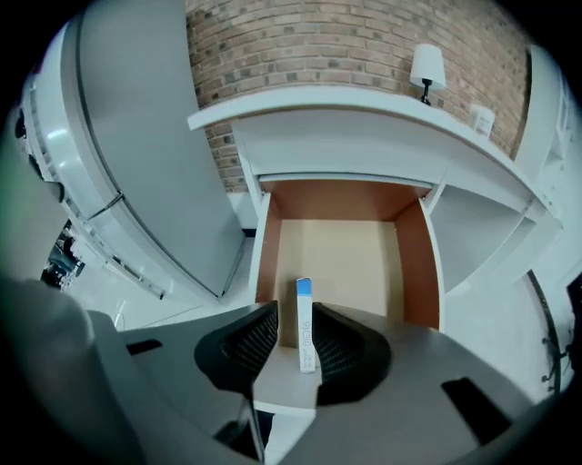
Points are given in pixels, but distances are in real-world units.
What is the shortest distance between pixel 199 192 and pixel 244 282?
61.1 centimetres

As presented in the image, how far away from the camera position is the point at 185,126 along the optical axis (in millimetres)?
415

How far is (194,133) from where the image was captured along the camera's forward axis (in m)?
0.475

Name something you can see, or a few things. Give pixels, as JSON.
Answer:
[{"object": "open drawer", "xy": [414, 263]}]

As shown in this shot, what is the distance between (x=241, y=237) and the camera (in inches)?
41.29

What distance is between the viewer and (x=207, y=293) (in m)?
0.616

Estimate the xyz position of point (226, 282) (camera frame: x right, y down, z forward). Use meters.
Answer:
(-0.431, 0.317, 0.801)

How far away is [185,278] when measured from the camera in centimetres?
47.1

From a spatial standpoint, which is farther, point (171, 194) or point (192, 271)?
point (192, 271)

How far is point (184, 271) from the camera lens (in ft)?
1.543

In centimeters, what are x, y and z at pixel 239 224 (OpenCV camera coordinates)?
(-42.0, -6.6, 101.4)

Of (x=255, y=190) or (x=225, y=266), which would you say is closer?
(x=255, y=190)

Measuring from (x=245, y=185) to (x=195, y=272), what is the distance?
0.603 metres

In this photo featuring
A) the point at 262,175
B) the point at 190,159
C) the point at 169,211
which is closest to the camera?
the point at 262,175

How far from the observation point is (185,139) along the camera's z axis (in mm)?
436

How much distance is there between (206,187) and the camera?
62.6 centimetres

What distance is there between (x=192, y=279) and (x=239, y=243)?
0.513 m

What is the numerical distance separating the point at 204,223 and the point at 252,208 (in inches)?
15.38
